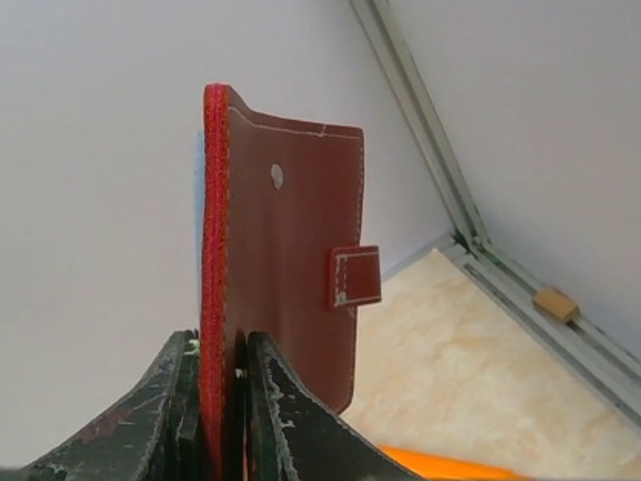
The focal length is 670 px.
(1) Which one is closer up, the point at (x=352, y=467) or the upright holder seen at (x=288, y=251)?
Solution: The point at (x=352, y=467).
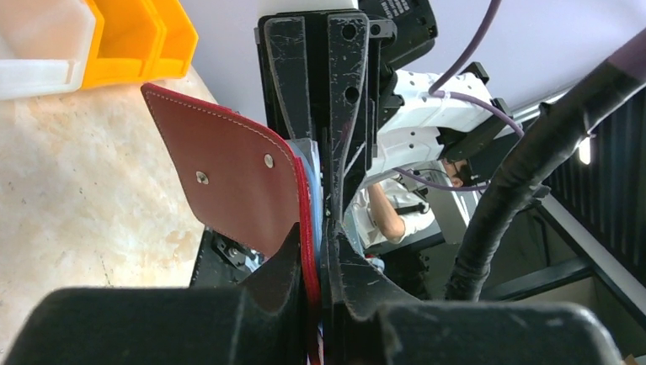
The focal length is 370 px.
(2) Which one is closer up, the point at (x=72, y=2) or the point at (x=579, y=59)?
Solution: The point at (x=72, y=2).
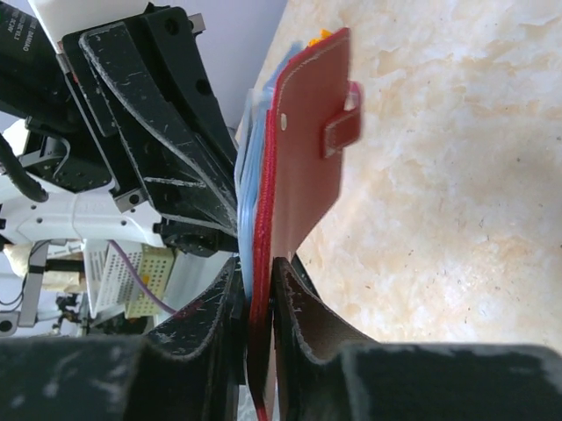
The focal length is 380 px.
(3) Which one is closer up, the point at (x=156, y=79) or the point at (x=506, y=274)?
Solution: The point at (x=156, y=79).
